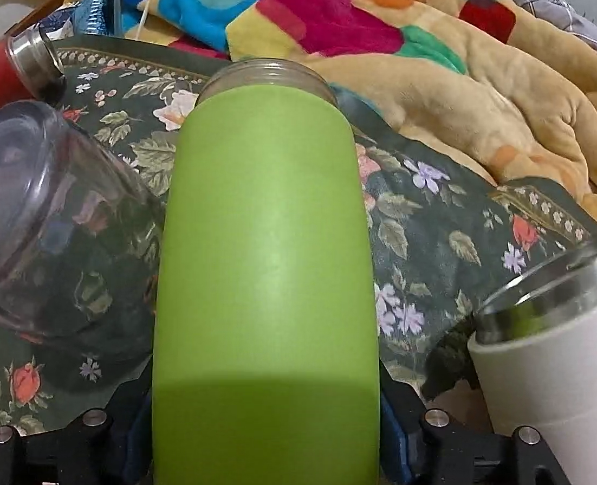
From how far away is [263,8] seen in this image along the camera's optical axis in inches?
11.62

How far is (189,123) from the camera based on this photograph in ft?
0.30

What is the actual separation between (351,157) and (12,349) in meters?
0.17

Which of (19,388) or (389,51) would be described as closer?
(19,388)

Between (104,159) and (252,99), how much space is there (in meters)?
0.04

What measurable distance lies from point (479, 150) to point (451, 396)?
25.7 centimetres

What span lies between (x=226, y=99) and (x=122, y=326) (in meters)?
0.08

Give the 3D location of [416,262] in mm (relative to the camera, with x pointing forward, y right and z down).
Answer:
(135, 50, 8)

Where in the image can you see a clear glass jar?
(39,247)

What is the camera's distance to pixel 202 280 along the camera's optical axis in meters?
0.07

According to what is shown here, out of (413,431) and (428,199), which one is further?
(428,199)

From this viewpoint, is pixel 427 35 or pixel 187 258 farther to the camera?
pixel 427 35

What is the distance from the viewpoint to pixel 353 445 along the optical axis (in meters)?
0.06

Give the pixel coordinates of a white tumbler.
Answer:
[591,377]

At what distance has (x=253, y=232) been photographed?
0.07 m

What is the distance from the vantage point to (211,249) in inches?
2.89

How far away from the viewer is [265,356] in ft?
0.21

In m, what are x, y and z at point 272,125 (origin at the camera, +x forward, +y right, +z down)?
(0.082, -0.006, -0.030)

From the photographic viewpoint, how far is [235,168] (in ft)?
0.26

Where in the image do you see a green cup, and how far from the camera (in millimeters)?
(266, 290), 69 millimeters
